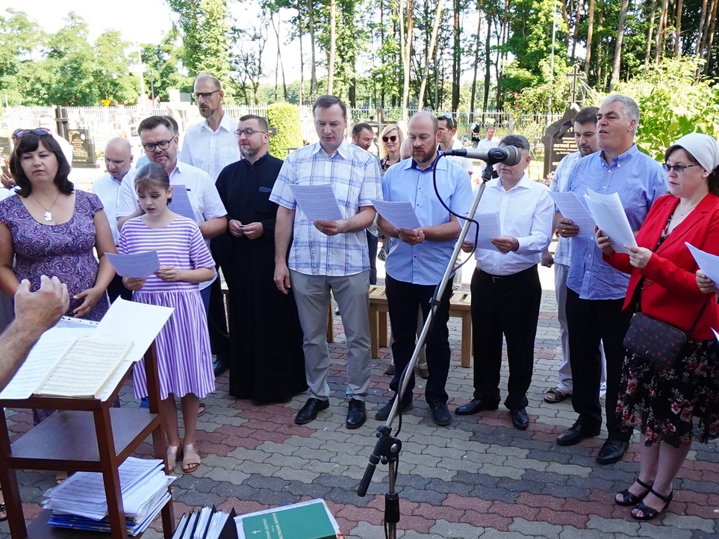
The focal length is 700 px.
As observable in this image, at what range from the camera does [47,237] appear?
4.11 m

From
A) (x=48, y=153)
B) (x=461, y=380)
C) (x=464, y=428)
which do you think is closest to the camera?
(x=48, y=153)

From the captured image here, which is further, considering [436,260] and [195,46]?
[195,46]

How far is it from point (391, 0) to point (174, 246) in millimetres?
35736

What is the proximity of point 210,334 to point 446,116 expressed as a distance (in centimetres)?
499

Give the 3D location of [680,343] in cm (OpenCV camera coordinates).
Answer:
(158, 37, 326)

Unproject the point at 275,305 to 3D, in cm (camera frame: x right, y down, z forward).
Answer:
(-60, 28, 528)

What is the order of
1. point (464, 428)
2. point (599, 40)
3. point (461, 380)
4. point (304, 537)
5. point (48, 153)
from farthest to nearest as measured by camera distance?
point (599, 40), point (461, 380), point (464, 428), point (48, 153), point (304, 537)

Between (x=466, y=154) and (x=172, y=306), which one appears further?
(x=172, y=306)

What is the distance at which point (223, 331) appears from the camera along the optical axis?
6.11 m

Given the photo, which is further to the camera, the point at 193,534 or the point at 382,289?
the point at 382,289

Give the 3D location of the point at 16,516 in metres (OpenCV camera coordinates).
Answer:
(-1.25, 0.92, 2.68)

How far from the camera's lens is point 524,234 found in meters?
4.67

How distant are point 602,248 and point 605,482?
1427 millimetres

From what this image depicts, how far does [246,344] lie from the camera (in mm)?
5430

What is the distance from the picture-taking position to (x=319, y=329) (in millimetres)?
5170

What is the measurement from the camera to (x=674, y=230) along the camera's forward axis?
3.37 metres

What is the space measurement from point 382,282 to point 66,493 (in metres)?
6.32

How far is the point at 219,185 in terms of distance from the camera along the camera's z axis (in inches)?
218

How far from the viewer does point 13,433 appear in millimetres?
5204

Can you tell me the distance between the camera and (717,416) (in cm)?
337

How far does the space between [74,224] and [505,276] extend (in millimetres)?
2645

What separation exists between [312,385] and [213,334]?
1.23 m
